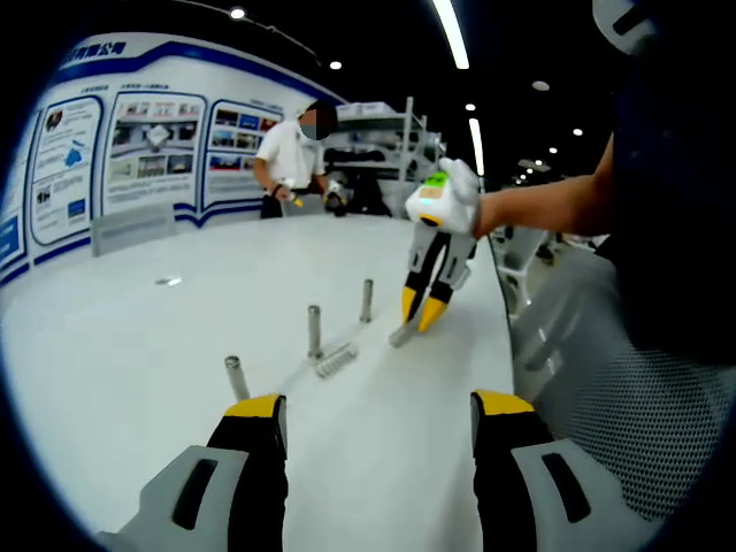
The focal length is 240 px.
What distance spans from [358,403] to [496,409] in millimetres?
136

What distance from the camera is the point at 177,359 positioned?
190 mm

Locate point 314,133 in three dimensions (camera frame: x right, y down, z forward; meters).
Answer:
(-0.354, -0.876, 1.216)

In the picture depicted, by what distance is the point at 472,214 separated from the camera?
24.3 cm

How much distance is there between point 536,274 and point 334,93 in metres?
4.14

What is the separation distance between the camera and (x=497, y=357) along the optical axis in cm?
26.7

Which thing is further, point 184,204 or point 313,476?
point 184,204

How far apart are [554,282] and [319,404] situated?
0.34m

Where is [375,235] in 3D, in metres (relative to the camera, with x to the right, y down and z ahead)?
(0.003, -0.195, 0.986)

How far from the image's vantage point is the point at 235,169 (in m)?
1.92

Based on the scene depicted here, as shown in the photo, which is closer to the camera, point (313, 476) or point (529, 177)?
point (313, 476)

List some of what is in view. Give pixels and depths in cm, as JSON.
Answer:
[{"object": "pins", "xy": [313, 331], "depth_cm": 22.8}, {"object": "person", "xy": [293, 155], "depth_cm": 126.7}]

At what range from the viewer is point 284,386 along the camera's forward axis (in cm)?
19.6

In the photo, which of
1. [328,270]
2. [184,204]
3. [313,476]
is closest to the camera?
[313,476]

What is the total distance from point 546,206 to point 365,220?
1.27m

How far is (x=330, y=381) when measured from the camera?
0.21 metres

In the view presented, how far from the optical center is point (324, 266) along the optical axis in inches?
21.17

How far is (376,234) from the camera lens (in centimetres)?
101.3
